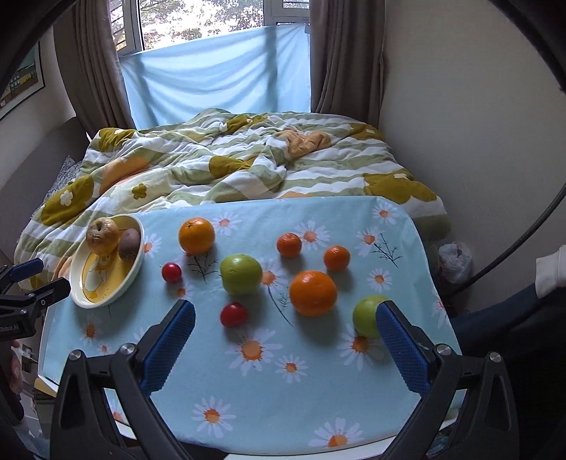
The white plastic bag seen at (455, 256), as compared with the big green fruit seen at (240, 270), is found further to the right in the image.
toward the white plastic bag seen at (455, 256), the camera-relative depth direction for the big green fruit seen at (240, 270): farther
